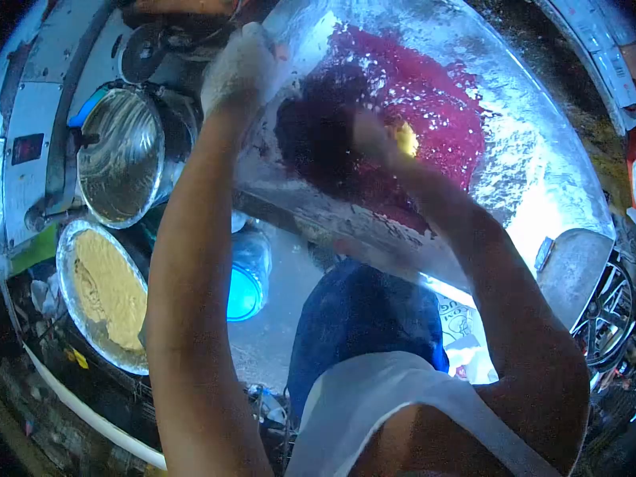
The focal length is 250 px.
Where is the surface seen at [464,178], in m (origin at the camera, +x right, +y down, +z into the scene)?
(0.374, -0.157, 0.533)

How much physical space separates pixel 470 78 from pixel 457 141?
17.1 centimetres

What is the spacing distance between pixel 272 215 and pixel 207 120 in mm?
150

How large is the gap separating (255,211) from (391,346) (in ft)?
1.208

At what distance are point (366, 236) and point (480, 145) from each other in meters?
0.445

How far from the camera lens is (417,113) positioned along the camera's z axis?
0.491 metres

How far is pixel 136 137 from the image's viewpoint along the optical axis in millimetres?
593

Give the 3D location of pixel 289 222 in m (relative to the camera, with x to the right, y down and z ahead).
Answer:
(-0.037, -0.021, 0.318)

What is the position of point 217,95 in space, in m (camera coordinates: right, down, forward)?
(-0.112, -0.158, 0.221)

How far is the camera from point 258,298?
0.952 metres

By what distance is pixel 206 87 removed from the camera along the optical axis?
8.91 inches

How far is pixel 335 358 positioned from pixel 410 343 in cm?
16.0

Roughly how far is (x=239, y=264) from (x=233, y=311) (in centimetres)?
20.4

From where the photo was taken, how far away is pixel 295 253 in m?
1.203

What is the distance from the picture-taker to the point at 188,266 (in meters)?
0.185

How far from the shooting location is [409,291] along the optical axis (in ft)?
1.879

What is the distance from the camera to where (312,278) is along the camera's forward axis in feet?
4.142

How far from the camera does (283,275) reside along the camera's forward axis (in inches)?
49.12
